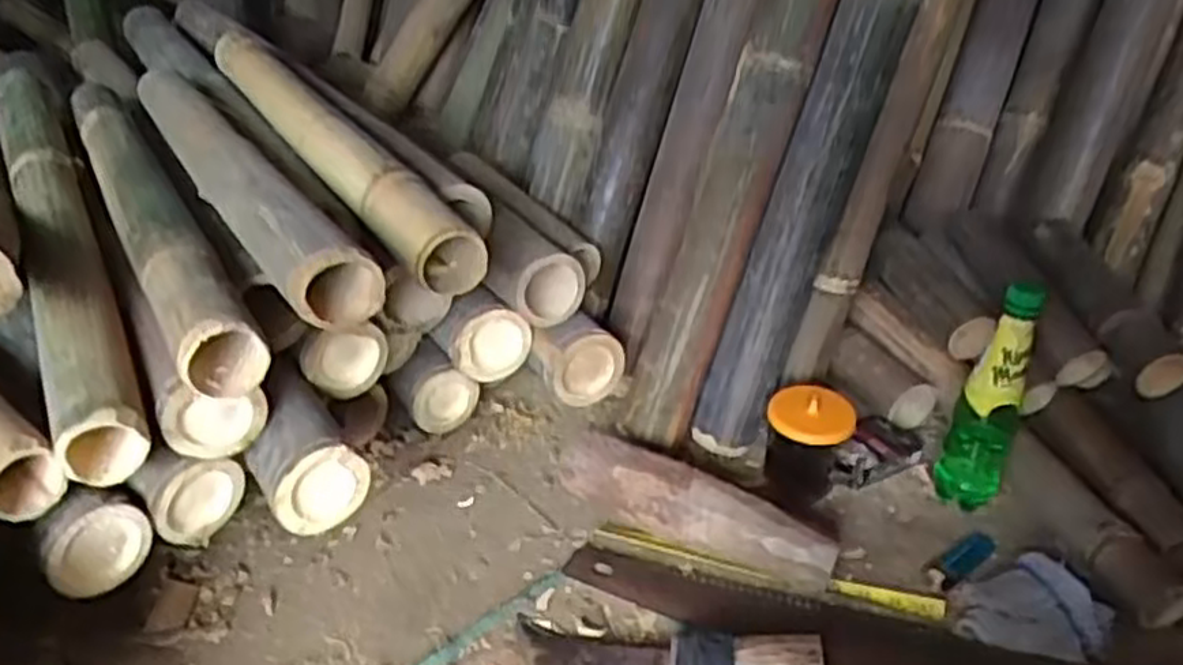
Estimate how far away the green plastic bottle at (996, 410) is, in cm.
85.7
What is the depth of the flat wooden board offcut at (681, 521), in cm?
82.0
